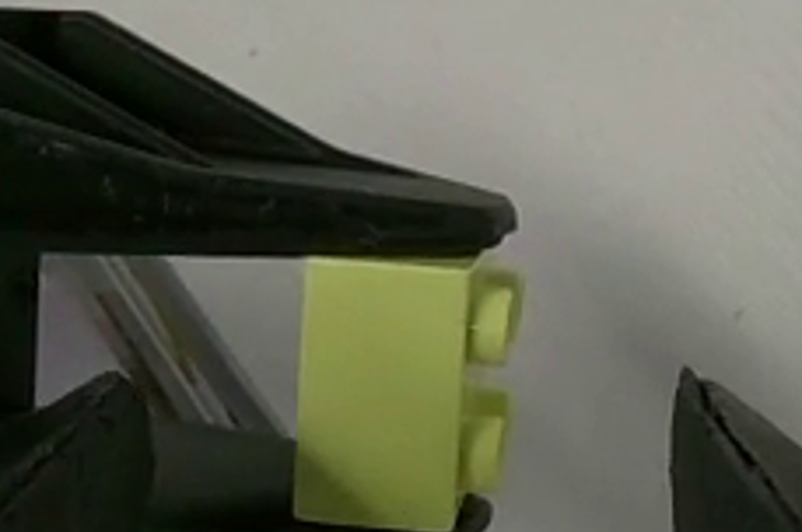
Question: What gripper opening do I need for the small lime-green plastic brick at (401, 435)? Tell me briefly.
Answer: I'd estimate 1.0 inches.

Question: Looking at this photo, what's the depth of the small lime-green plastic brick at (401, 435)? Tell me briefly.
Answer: Estimated at 6.4 inches.

